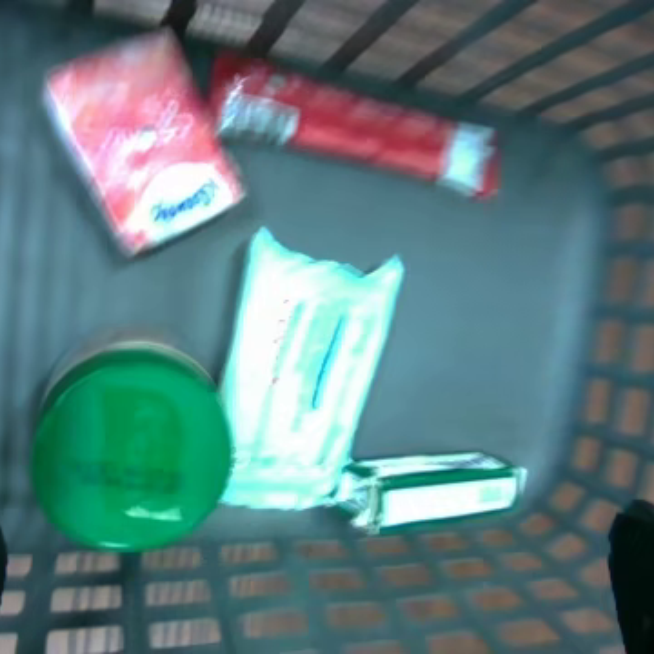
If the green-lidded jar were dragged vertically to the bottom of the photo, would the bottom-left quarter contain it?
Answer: Yes.
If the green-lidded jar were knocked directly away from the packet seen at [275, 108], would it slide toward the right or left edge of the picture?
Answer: Left.
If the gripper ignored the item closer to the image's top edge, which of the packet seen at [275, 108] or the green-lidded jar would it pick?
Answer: The green-lidded jar.
